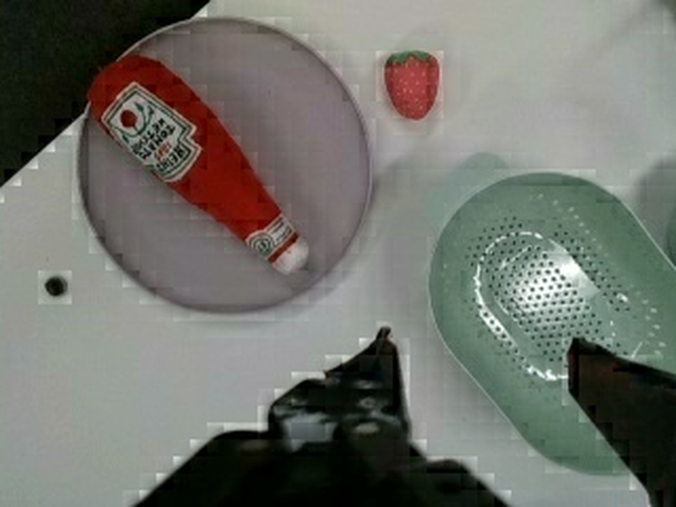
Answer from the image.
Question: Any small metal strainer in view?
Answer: nope

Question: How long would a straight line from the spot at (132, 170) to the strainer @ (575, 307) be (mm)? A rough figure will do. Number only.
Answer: 386

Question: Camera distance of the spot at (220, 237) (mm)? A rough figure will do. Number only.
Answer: 553

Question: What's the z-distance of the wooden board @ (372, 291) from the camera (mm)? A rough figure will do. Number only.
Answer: not in the image

